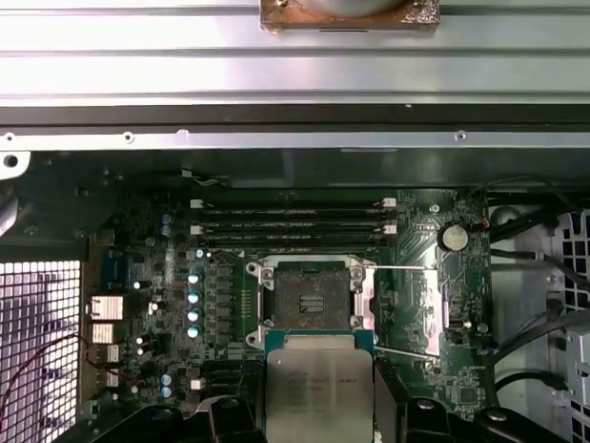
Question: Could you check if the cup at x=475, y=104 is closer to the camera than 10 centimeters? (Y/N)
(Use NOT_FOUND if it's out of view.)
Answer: NOT_FOUND

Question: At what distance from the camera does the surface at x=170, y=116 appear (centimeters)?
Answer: 15.7 centimeters

